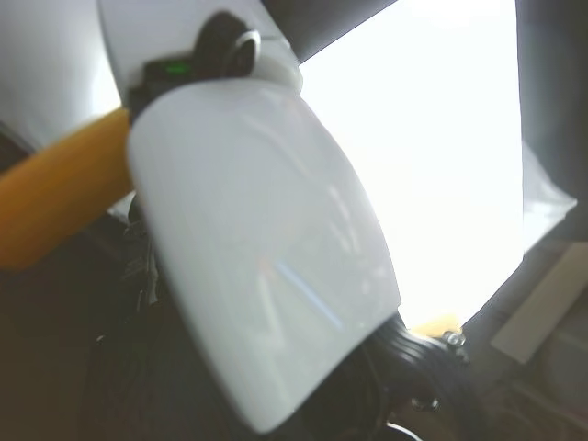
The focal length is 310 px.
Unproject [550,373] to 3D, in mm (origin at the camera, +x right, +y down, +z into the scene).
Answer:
(1369, 705, 1651)

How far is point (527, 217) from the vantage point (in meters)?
0.616

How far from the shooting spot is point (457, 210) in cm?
49.7

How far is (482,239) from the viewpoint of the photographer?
1.853 feet

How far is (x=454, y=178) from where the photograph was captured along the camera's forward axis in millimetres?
459

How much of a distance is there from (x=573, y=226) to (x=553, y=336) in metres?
1.420

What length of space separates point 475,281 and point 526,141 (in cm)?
27.7

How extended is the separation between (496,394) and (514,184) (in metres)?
1.695

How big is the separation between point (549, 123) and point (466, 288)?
1.060 feet

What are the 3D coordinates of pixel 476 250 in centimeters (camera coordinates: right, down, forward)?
(32.1, 0.5, 56.8)

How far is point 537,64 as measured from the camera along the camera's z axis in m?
0.438

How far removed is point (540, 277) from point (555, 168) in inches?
60.44

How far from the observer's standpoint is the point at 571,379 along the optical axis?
63.03 inches

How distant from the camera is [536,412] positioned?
1.620 m

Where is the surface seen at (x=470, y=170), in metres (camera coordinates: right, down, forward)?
(0.259, -0.121, 0.472)

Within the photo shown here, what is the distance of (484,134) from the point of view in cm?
45.5

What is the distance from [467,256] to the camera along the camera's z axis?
560 millimetres
